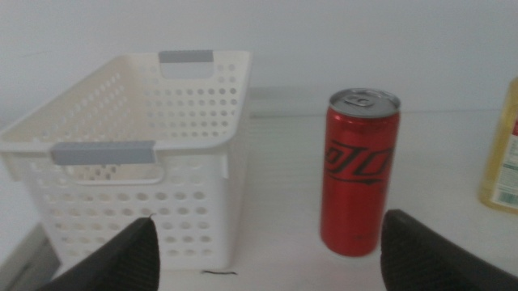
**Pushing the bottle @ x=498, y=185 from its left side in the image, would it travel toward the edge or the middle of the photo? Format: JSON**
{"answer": "the edge"}

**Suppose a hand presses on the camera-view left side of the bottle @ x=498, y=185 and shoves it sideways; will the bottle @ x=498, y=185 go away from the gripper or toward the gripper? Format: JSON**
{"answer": "away from the gripper"}

